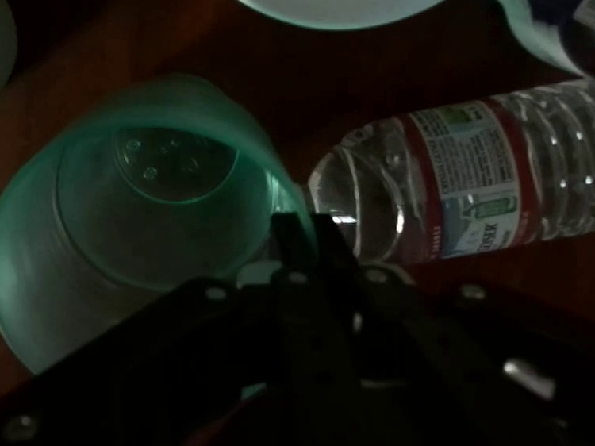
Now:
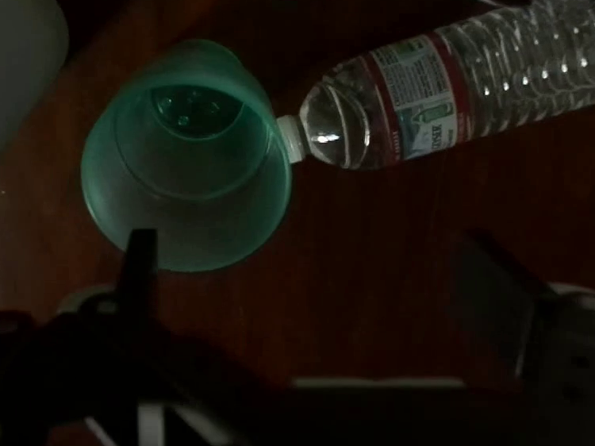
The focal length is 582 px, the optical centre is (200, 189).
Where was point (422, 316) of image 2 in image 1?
hidden
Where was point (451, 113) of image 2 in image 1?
[514, 211]
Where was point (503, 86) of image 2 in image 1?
[584, 180]
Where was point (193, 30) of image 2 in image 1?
[181, 58]
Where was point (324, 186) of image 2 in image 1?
hidden
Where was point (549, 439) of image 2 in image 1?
on the gripper
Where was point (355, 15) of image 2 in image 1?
[389, 64]
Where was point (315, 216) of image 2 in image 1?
hidden
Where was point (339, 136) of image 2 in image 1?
[354, 218]
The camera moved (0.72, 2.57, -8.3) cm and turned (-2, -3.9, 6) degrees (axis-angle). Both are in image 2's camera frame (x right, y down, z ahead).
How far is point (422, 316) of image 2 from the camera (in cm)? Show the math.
In image 1: hidden, so can't triangulate
Depth by eye ≈ 43.9 cm
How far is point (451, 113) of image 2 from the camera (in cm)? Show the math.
In image 1: (514, 211)
Lens distortion: small
With the camera's turn undone = (514, 211) rotated by (2, 3.9, -6) degrees = (567, 155)
Disparity in x = 567 - 451 = 116 px
Pixels from centre = 567 - 200 = 367 px
Depth = (focal length × move right - pixels from centre × move ahead) / disparity = (582 × 0.72 - 367 × (-8.3)) / 116 = (419.04 - (-3046.1)) / 116 = 3465.14 / 116 = 29.9 cm
